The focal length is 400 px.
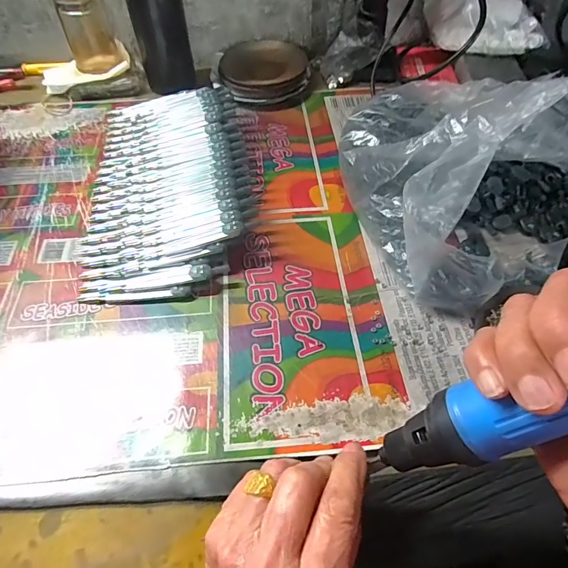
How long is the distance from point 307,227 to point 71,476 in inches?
10.96

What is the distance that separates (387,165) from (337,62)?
10.99 inches

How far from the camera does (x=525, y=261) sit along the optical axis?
0.35 m

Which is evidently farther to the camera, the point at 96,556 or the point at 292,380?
the point at 292,380

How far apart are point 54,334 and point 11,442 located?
0.09 metres

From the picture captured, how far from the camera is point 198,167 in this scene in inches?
15.87

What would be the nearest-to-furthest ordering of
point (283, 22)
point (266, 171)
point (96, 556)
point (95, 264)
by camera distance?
point (96, 556) < point (95, 264) < point (266, 171) < point (283, 22)

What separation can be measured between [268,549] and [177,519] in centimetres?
10.0

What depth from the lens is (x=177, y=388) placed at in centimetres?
29.7

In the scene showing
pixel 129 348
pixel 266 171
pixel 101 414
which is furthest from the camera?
pixel 266 171

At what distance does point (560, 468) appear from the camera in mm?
165

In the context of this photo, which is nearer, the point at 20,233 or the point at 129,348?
the point at 129,348

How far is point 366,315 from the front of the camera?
1.112 ft

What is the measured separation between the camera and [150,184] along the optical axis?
15.78 inches

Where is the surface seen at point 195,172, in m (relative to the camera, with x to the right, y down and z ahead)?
(-0.089, -0.111, 0.399)

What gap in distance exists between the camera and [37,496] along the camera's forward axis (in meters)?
0.25

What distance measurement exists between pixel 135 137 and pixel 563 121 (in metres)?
0.43

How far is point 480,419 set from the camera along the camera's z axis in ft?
0.54

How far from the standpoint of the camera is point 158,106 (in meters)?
0.48

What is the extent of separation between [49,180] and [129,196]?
112 mm

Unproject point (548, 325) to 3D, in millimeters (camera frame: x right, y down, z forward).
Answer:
(94, 15, 141)

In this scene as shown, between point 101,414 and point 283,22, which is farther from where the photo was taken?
point 283,22

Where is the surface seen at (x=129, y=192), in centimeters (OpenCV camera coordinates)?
(-15.7, -9.3, 40.4)
